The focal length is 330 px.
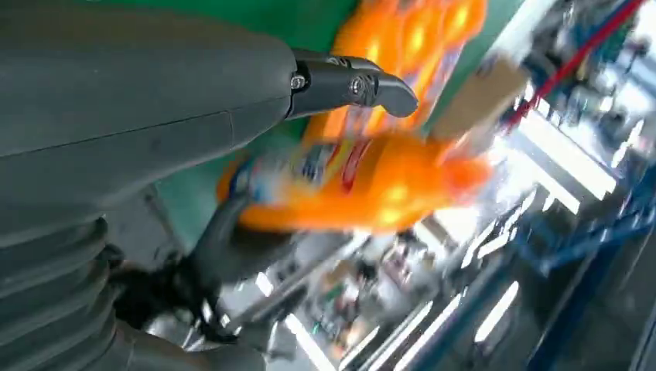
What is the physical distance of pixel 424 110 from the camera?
1.855ft
